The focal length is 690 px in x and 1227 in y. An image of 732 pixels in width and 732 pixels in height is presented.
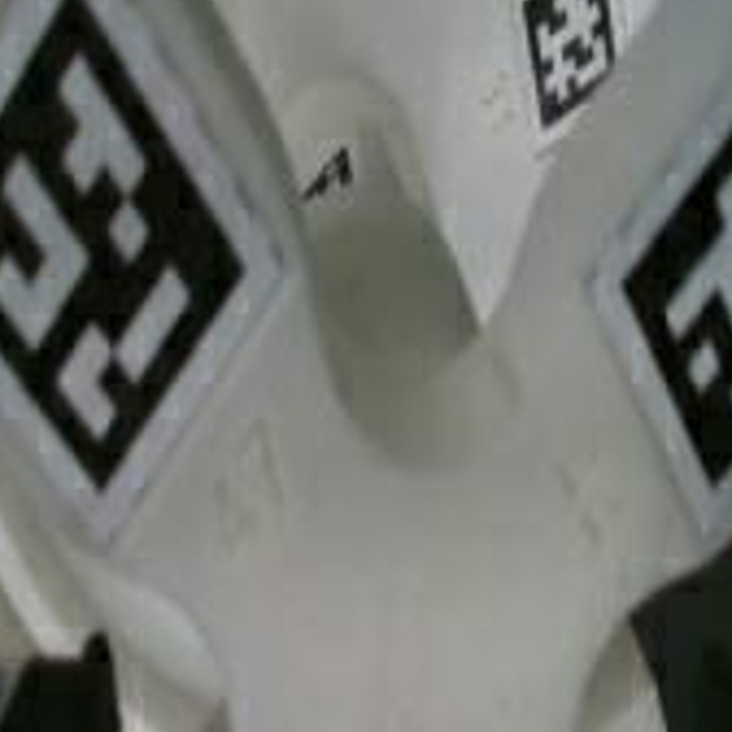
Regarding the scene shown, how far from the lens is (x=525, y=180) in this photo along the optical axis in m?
0.180

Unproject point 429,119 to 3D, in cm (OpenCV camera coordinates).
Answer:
(1.6, -3.5, 17.3)

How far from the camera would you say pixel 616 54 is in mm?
174

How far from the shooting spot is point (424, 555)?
0.065 metres

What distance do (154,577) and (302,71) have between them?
11.6 centimetres

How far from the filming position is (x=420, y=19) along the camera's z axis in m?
0.166

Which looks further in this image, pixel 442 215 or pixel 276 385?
pixel 442 215

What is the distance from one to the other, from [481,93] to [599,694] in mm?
103

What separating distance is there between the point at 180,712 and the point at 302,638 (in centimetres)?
15.1

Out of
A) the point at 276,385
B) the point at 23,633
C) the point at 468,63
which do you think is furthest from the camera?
the point at 23,633

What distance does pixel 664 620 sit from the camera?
226mm

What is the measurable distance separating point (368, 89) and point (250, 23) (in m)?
0.029

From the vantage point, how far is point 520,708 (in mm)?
70

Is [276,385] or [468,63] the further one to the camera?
[468,63]

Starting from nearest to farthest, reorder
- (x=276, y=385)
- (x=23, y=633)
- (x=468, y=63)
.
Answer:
(x=276, y=385)
(x=468, y=63)
(x=23, y=633)

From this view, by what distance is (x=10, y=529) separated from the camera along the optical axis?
7.02 inches

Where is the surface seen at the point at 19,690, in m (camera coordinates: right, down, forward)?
(-0.036, 0.019, 0.072)

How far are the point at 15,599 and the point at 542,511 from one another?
0.537 feet

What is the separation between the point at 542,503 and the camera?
0.212ft

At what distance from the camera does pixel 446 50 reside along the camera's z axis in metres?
0.169

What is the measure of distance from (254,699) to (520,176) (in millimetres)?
132

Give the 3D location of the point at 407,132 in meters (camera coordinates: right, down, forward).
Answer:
(0.010, -0.033, 0.171)

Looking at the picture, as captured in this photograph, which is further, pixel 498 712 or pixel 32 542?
pixel 32 542
